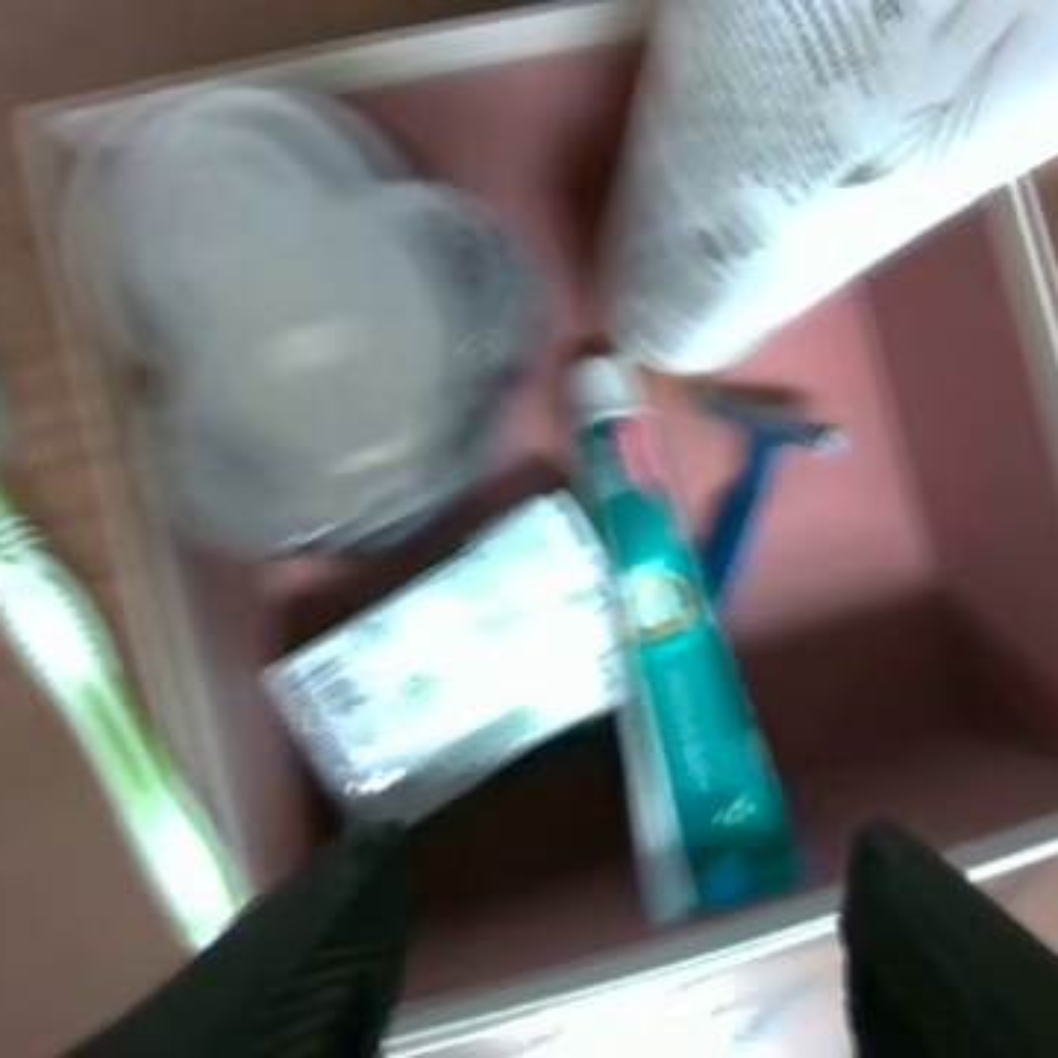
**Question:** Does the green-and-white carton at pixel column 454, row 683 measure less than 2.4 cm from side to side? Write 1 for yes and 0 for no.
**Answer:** 0

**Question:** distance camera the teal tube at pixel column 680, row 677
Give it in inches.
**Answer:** 8.9

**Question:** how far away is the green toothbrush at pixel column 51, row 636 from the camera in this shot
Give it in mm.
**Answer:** 256

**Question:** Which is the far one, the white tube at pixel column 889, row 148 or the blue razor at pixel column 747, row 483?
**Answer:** blue razor

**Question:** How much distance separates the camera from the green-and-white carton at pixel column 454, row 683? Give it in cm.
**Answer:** 24.6

